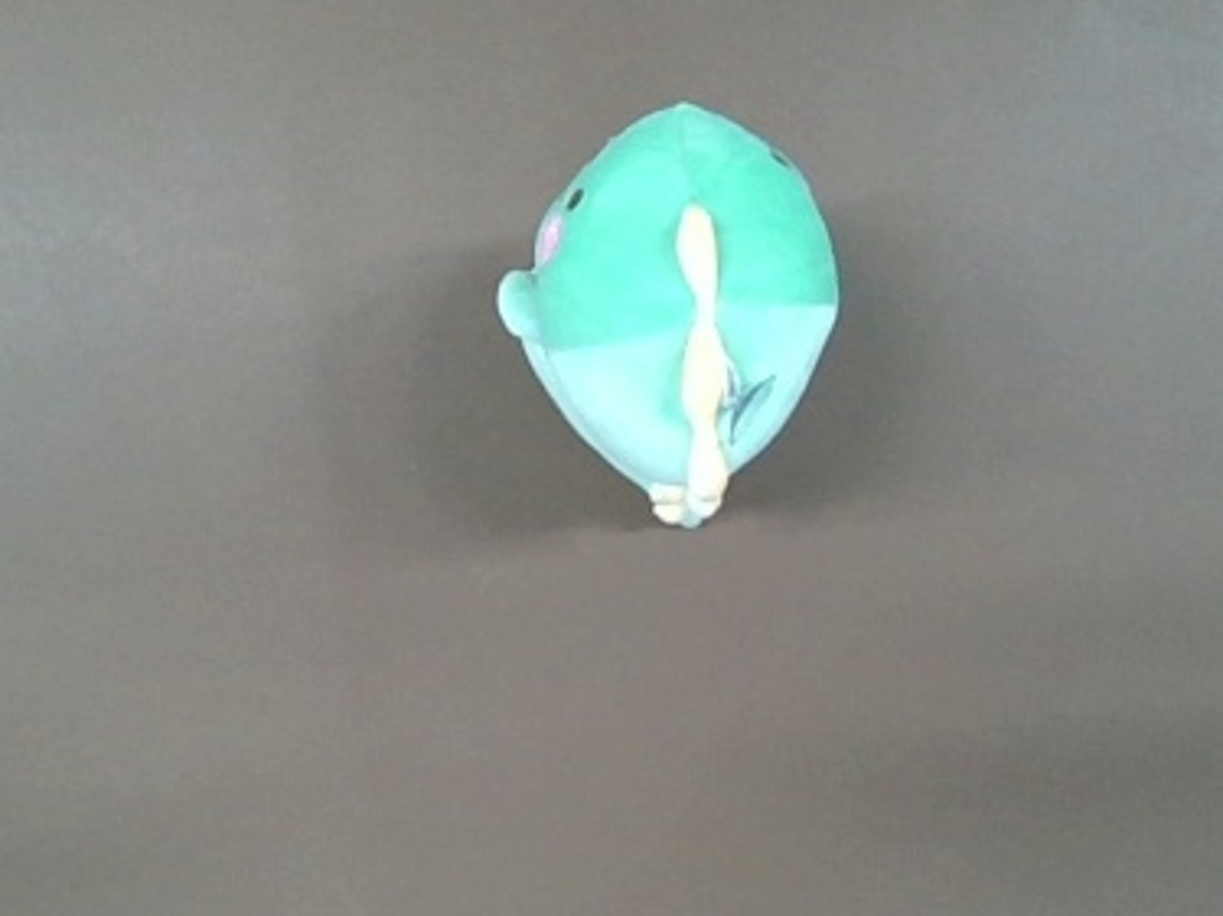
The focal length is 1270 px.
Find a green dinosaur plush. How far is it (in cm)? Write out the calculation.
Position in the image: (673, 314)
Endpoints: (569, 419), (807, 182)
Apparent size = √((807 − 569)² + (419 − 182)²) = 336 px
True size ≈ 11.3 cm
Distance = focal length × true size ÷ apparent size = 1270 × 11.3 ÷ 336 = 42.7 cm
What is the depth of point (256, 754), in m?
0.609
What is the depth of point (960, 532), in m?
0.578
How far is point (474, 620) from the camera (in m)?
0.596
